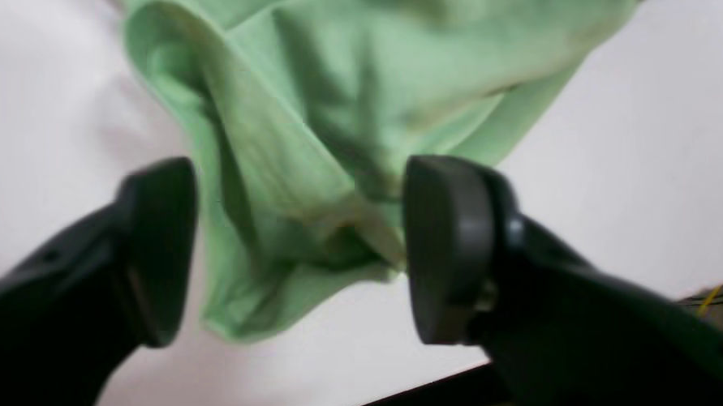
The picture puts the spot at pixel <329, 30> at a depth of 14.1 centimetres.
Measured from the camera, the spot at pixel <243, 396> is 21.6 centimetres away.
Of the spot at pixel <518, 70> and the spot at pixel <374, 379>, nearest the camera position is the spot at pixel <518, 70>.
The spot at pixel <403, 318> lies at a distance from the spot at pixel <518, 70> of about 10.3 centimetres.
The range from the camera to the spot at pixel <15, 136> is 18.5 centimetres.
The camera depth at the spot at pixel <403, 318> is 18.6 centimetres.
Measured from the camera, the spot at pixel <565, 85> is 15.2 centimetres away.
